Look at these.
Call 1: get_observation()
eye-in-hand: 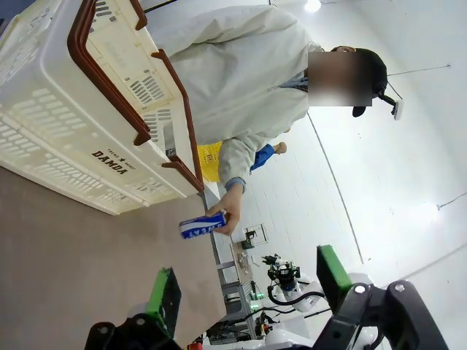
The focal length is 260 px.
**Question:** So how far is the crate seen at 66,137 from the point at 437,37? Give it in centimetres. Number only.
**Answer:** 484

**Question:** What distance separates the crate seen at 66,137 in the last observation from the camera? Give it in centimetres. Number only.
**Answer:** 25

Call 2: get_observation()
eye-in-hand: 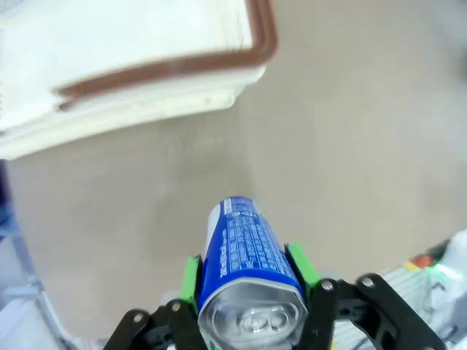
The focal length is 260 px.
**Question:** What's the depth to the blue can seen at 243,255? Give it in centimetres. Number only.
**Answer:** 11

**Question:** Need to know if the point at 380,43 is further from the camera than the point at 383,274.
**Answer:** no

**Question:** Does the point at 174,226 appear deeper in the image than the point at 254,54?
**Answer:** yes

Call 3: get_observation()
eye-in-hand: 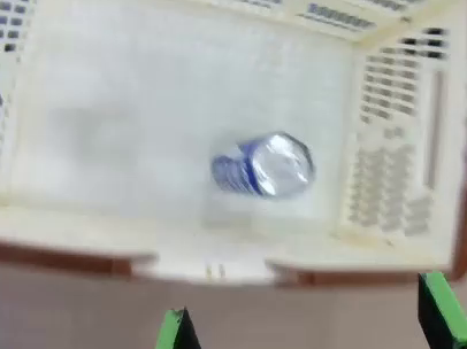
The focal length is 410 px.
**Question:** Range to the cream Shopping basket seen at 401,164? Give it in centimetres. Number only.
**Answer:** 37

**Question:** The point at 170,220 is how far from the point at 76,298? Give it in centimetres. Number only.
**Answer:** 13

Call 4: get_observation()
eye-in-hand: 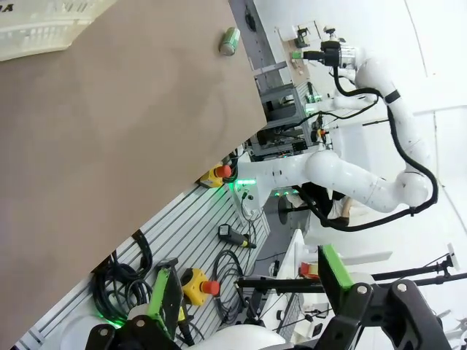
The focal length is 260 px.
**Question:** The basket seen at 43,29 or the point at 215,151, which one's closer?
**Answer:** basket seen at 43,29

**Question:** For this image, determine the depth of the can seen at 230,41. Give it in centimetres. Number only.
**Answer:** 74

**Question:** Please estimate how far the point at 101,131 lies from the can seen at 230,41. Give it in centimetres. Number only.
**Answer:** 54

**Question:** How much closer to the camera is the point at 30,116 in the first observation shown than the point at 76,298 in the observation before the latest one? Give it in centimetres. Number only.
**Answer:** 20

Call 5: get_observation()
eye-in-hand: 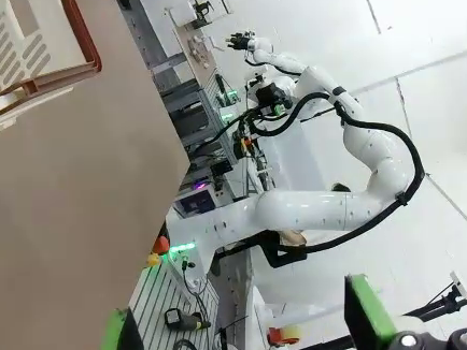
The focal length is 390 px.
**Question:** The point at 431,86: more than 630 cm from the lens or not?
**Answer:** no

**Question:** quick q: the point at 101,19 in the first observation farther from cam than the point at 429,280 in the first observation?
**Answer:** no

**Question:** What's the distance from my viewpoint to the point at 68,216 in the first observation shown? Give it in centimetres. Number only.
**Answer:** 36

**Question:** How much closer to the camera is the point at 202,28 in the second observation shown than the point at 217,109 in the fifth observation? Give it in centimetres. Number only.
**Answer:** 213

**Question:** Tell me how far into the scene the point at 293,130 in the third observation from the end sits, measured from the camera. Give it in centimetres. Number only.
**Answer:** 44

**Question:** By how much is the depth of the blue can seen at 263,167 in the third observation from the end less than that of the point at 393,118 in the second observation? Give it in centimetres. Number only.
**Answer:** 9

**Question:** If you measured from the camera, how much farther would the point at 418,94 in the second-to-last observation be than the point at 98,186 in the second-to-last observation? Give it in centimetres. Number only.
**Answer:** 262

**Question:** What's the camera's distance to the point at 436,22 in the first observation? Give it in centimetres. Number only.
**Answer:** 267

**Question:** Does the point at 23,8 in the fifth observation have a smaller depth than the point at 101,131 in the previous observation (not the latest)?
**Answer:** no

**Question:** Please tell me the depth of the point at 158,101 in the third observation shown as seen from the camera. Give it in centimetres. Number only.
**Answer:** 41

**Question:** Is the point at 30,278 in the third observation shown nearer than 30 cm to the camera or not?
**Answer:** no

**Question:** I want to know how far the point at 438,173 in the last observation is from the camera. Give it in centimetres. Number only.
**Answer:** 402

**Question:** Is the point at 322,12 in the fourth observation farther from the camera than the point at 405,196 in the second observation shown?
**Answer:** yes

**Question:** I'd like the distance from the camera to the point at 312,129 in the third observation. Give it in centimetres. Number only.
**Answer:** 45

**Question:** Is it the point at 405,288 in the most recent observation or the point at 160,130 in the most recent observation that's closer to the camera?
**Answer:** point at 160,130 in the most recent observation

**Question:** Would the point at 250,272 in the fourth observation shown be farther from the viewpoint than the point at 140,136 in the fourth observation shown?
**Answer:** yes

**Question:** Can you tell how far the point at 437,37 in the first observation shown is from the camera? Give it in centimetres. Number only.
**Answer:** 280

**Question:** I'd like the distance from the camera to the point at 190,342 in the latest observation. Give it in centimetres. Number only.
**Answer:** 102

